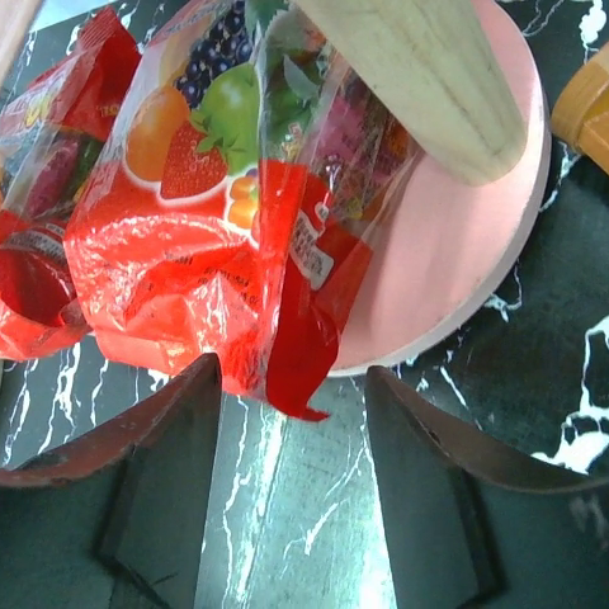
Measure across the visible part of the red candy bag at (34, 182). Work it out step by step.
True span ≈ 16.1 cm
Endpoints: (2, 357), (56, 66)
Span in the image = √((56 - 2)² + (357 - 66)²) = 296 px
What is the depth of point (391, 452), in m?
0.106
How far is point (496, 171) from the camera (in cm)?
16.6
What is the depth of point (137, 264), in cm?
19.0
